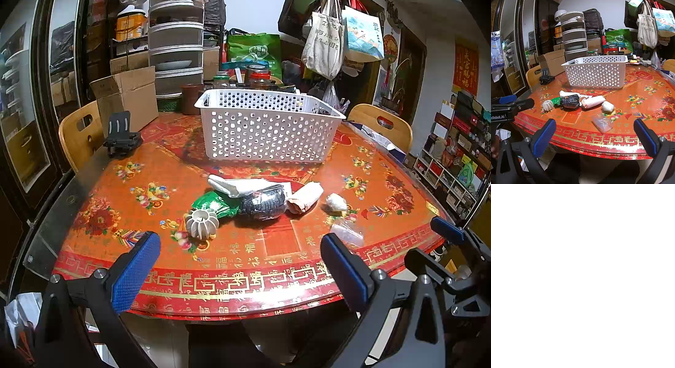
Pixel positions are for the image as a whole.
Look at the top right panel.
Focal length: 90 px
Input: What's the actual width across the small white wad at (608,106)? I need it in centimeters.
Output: 4.0 cm
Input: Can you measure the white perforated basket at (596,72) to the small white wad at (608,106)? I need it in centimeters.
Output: 16.2 cm
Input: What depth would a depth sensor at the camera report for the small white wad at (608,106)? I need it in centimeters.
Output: 27.0 cm
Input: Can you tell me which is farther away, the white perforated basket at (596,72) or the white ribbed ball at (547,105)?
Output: the white perforated basket
